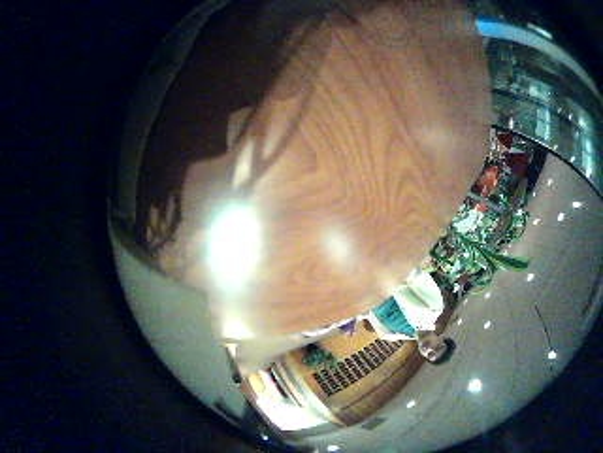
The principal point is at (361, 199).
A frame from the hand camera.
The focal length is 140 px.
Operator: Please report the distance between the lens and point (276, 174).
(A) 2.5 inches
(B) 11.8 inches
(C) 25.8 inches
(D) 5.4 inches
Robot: A
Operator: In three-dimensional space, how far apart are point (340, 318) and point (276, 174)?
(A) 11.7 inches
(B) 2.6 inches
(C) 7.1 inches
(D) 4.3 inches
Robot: A
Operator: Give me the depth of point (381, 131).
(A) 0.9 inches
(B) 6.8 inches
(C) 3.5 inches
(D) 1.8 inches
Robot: C
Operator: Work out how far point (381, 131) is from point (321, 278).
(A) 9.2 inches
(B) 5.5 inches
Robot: B
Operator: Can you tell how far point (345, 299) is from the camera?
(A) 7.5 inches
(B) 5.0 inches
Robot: A
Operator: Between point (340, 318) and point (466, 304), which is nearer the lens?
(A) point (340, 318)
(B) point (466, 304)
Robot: A
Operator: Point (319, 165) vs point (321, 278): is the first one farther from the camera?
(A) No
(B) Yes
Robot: A
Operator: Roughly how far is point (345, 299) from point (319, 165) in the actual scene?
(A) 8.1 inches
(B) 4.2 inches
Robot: A
